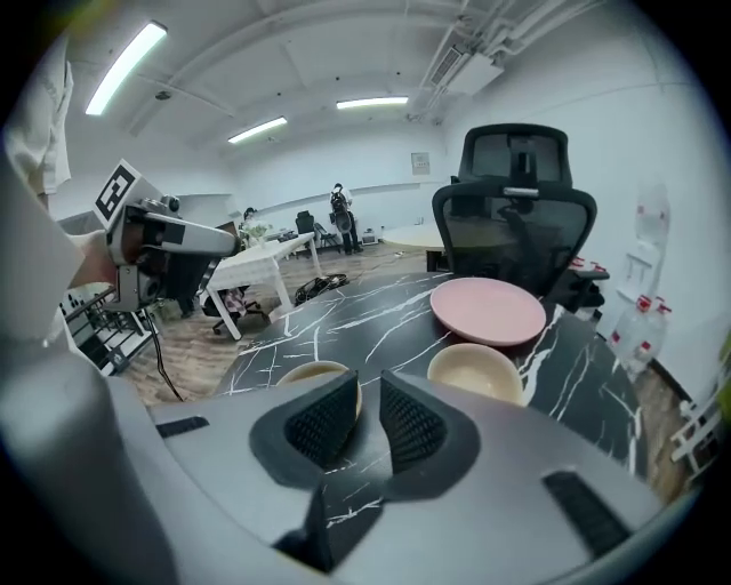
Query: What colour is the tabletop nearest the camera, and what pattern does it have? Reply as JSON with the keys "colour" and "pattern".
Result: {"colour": "black", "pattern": "white marble-like veins"}
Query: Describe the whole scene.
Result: A gripper with dark textured fingers reaches over a dark table holding a pink plate and two cream-coloured bowls. A black mesh office chair stands behind the table, and another gripper-like device with a black-and-white marker is on the left. The background is a bright white room with a wooden-looking floor, other tables and people.
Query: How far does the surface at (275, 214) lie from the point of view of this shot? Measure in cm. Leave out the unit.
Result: 420.5
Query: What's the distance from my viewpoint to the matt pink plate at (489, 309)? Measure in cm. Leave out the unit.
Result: 34.3
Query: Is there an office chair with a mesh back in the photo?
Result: Yes, there is a black mesh-backed office chair.
